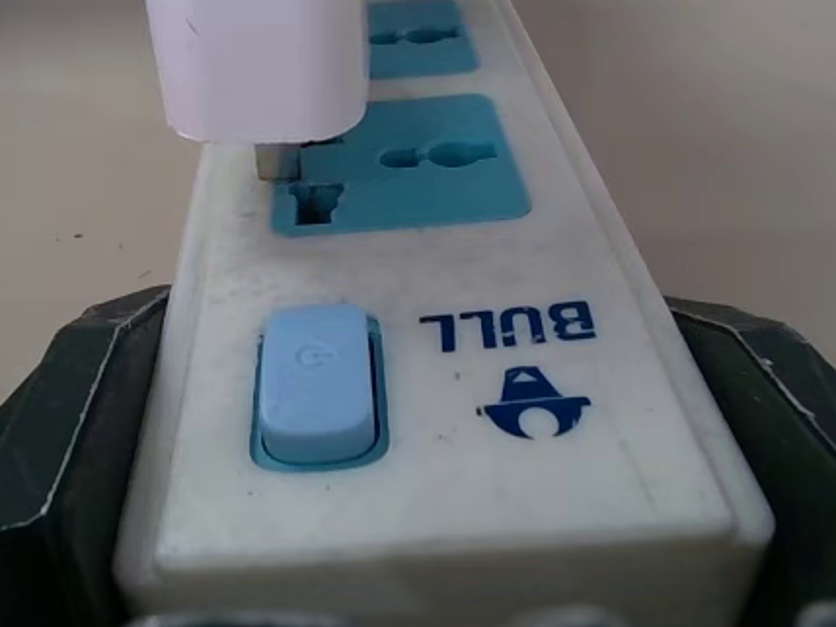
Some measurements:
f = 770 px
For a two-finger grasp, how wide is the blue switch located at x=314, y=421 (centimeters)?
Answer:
1
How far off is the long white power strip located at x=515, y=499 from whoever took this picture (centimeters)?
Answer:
6
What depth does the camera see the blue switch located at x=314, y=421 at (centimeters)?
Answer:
7
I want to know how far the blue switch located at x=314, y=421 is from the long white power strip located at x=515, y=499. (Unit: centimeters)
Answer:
2
